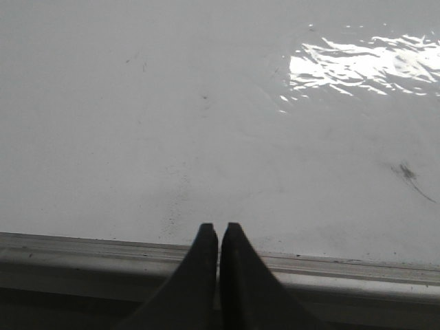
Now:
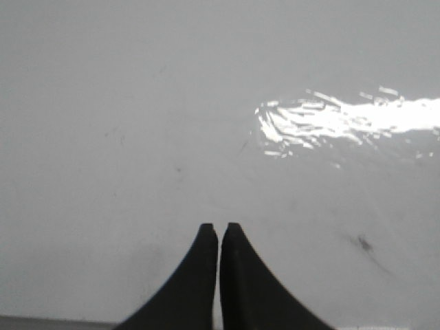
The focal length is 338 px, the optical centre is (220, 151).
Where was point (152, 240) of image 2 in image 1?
[180, 168]
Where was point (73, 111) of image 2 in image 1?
[94, 39]
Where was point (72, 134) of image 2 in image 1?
[94, 62]
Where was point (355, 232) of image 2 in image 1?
[397, 160]
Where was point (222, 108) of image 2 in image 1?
[252, 32]
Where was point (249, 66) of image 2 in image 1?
out of view
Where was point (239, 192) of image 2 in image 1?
[270, 119]
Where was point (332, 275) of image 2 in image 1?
[369, 203]
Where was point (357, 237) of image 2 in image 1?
[399, 165]
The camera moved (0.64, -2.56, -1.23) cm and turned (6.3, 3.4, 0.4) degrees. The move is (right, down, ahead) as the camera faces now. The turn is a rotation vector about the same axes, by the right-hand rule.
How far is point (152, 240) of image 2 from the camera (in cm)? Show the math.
In image 1: (180, 168)
Lens distortion: small
Corrected for the turn = (180, 168) rotated by (-6.3, -3.4, -0.4) degrees = (159, 206)
Shift in y = 206 - 240 = -34 px
Pixels from centre = 206 - 151 = 55 px
Depth = (focal length · move down - pixels from centre · move ahead) / shift = (338 · (-2.56) - 55 · (-1.23)) / (-34) = (-865.28 - (-67.65)) / (-34) = -797.63 / (-34) = 23.5 cm
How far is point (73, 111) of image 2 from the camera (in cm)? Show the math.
In image 1: (94, 39)
Lens distortion: small
Corrected for the turn = (94, 39) rotated by (-6.3, -3.4, -0.4) degrees = (74, 78)
Shift in y = 78 - 111 = -33 px
Pixels from centre = 78 - 151 = -73 px
Depth = (focal length · move down - pixels from centre · move ahead) / shift = (338 · (-2.56) - (-73) · (-1.23)) / (-33) = (-865.28 - 89.79) / (-33) = -955.07 / (-33) = 28.9 cm
